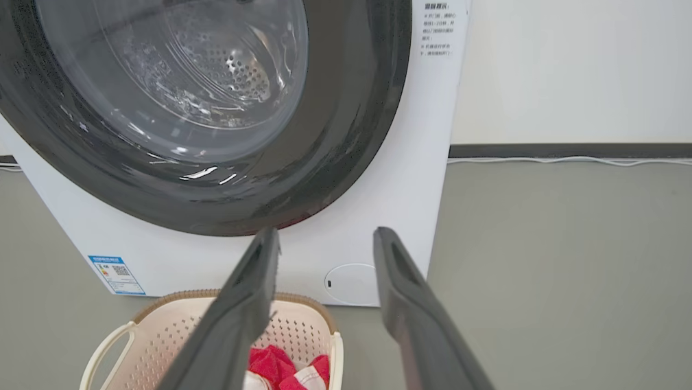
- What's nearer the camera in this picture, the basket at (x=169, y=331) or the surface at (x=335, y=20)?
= surface at (x=335, y=20)
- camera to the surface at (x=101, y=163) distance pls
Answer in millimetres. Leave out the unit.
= 398
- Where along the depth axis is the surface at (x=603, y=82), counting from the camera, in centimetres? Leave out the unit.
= 75.7
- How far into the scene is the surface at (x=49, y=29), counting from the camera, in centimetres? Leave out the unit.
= 32.1
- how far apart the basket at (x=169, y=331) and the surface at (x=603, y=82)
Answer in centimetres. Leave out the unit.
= 98.6
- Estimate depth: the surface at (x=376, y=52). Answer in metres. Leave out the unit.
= 0.296
